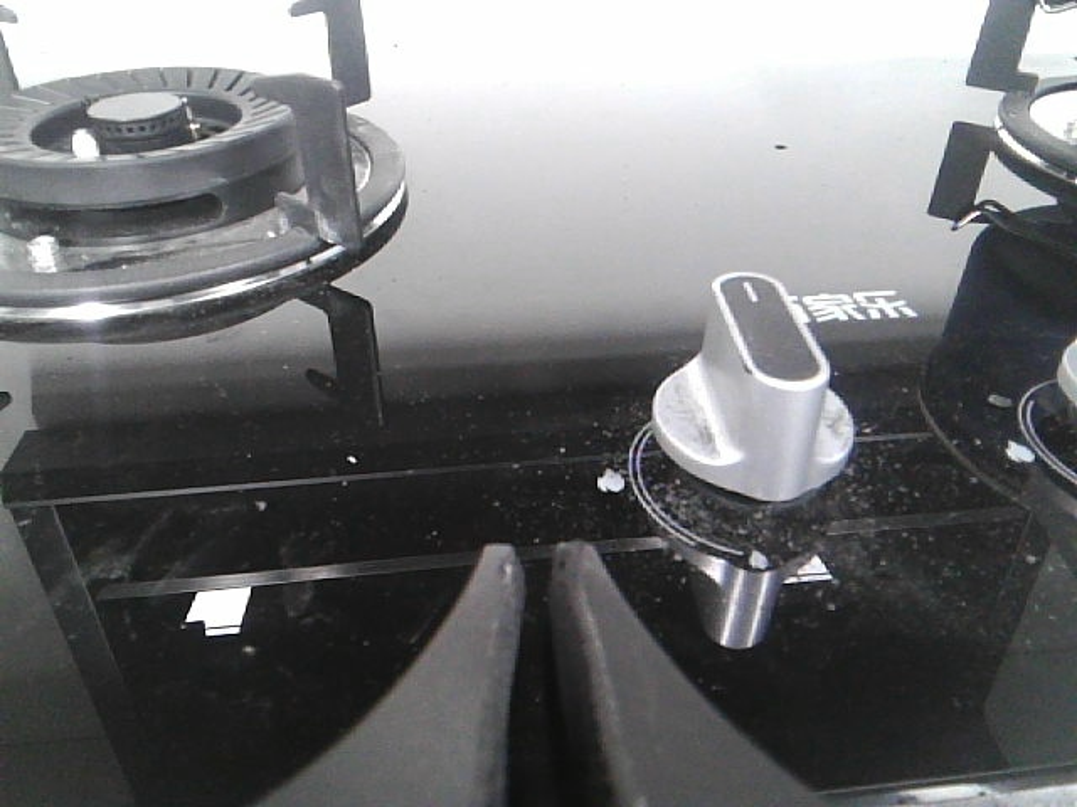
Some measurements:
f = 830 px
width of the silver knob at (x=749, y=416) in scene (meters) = 0.037
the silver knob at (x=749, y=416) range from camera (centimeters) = 16.0
